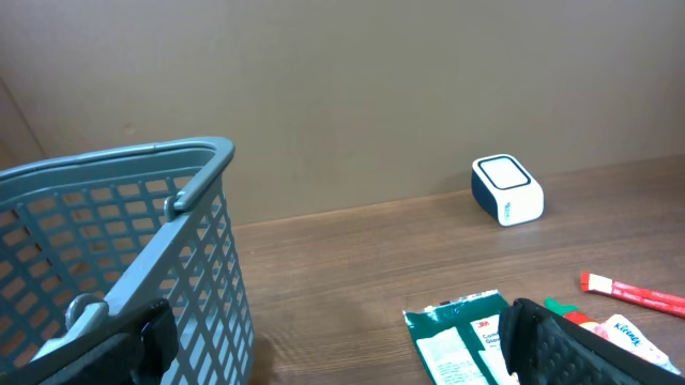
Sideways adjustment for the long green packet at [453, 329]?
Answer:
right by 13.6 cm
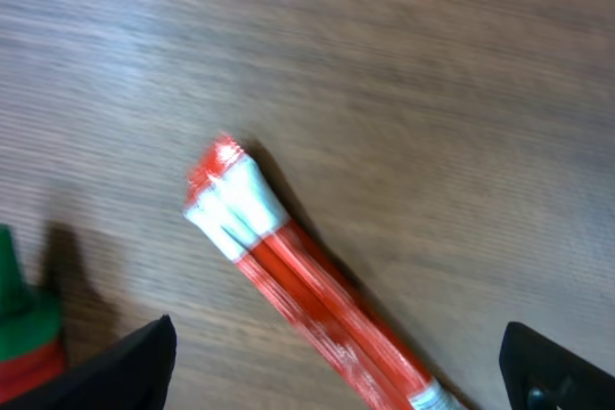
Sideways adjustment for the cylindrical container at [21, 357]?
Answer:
left by 11.2 cm
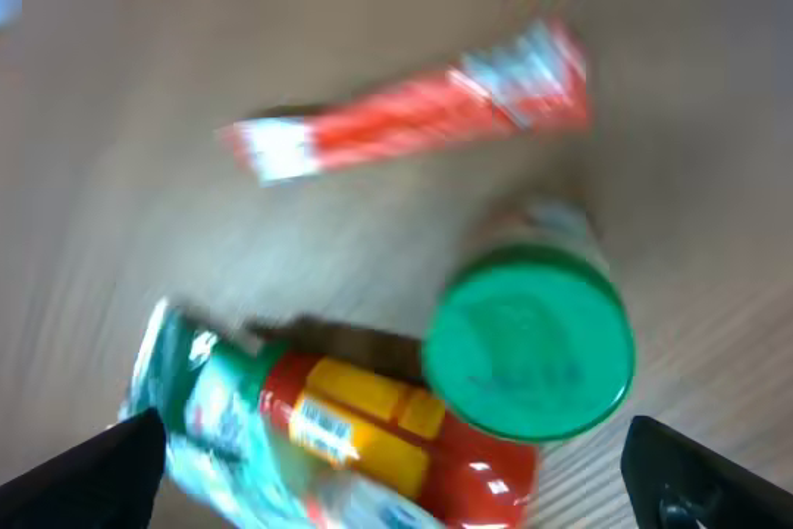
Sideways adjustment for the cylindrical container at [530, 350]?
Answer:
right by 3.7 cm
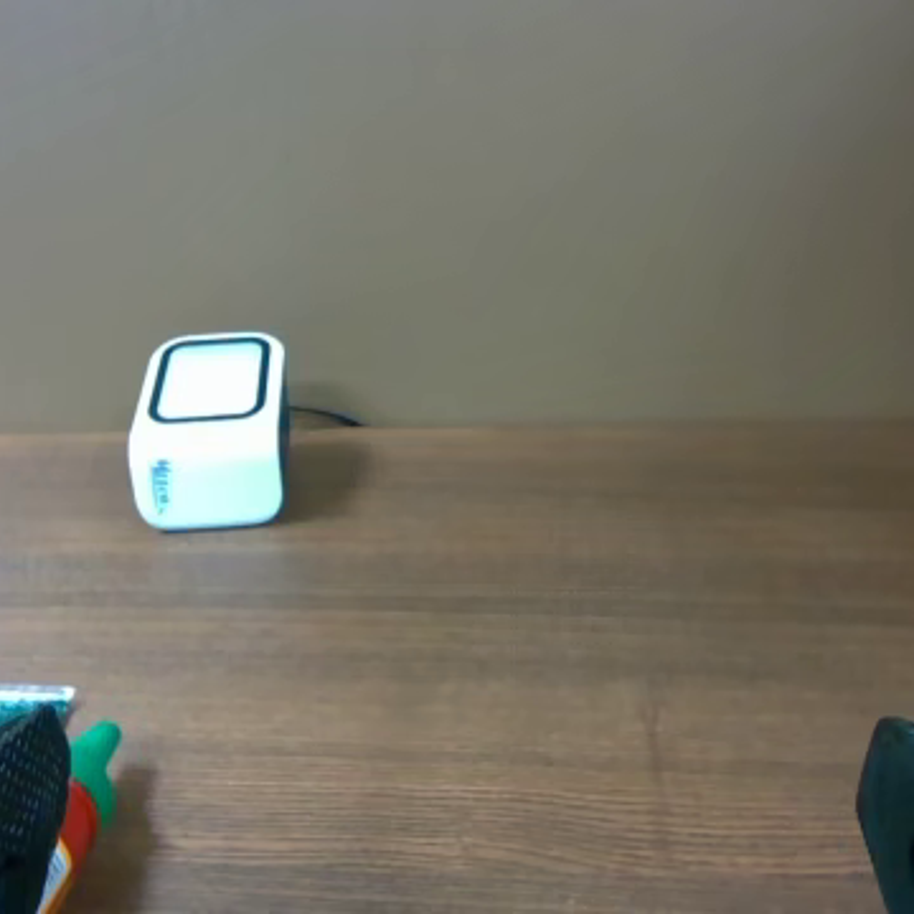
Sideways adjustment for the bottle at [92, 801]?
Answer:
left by 13.6 cm
